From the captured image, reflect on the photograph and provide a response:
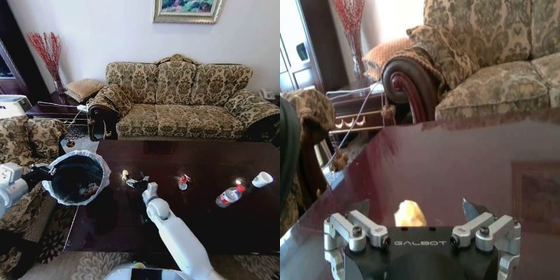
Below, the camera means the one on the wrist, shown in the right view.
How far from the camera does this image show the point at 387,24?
1.95 metres

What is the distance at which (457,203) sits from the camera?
341 mm

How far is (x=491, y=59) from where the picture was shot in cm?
140.1

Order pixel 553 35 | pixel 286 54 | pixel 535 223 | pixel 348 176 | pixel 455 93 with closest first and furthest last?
pixel 535 223 → pixel 348 176 → pixel 455 93 → pixel 553 35 → pixel 286 54

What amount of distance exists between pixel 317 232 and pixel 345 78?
2.22m

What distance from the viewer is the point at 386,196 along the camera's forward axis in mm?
390

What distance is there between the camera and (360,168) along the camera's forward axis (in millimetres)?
501

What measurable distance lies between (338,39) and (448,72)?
1678mm

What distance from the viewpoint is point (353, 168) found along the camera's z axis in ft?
1.67

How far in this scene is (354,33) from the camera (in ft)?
6.30

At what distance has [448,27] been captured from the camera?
4.842ft

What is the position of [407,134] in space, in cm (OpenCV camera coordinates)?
(-4.3, -1.4, 63.9)

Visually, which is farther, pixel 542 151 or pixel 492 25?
pixel 492 25

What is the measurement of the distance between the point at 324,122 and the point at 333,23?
1.66 meters

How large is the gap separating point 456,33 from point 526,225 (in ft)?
4.50

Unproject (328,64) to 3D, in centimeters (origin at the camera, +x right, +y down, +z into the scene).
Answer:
(-102.6, -63.7, 205.6)

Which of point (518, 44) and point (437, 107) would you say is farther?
point (518, 44)

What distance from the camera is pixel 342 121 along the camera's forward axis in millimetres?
1483

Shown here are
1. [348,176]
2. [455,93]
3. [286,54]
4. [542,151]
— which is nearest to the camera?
[542,151]

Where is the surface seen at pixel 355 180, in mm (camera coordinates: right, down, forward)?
(-162, 76, 460)

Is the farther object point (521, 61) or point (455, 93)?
point (521, 61)

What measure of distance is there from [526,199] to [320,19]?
91.03 inches

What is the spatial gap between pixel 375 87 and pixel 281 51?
4.757 ft
